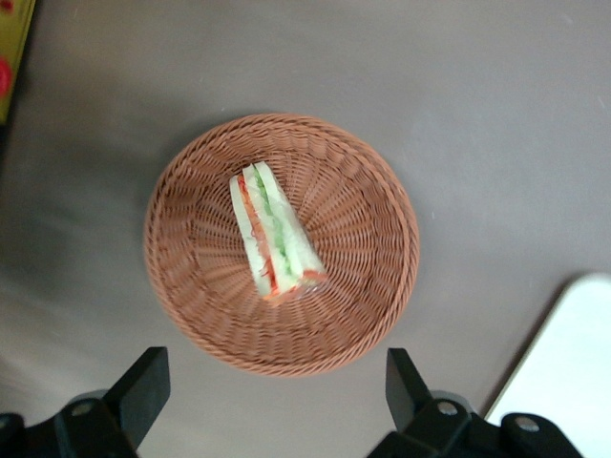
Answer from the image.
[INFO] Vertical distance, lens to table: 42.5 centimetres
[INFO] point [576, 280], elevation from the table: 0.0 centimetres
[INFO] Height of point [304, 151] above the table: 1.5 centimetres
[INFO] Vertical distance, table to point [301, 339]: 2.6 centimetres
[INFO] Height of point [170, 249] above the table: 3.4 centimetres
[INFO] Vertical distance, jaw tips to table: 28.3 centimetres
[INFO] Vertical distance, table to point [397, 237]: 4.5 centimetres
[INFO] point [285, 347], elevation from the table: 3.3 centimetres
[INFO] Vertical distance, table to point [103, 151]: 0.0 centimetres
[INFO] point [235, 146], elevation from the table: 3.6 centimetres
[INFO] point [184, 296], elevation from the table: 3.5 centimetres
